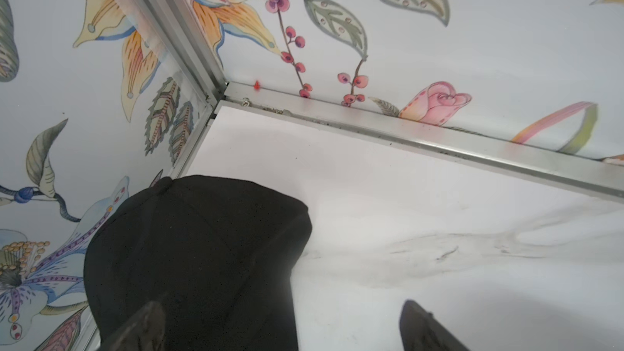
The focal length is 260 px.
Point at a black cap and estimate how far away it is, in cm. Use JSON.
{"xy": [200, 244], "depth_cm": 16.2}
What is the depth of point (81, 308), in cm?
29.0
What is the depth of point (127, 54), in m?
0.261
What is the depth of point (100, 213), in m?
0.282
